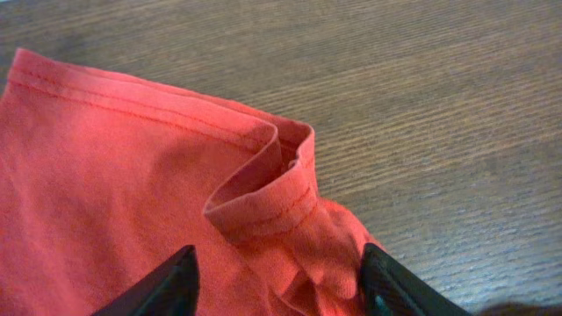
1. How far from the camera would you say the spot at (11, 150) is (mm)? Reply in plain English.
The spot at (11, 150) lies at roughly 127 mm from the camera.
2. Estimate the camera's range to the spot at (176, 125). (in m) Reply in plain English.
The z-distance from the camera to the spot at (176, 125) is 0.130 m.
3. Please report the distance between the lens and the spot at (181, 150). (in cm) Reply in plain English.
From the viewpoint of this photo, the spot at (181, 150) is 12.7 cm away.
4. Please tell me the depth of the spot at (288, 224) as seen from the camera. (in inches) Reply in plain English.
Relative to the camera, the spot at (288, 224) sits at a depth of 4.1 in.
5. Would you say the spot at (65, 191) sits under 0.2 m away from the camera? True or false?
True.
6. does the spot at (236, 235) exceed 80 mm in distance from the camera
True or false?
True.
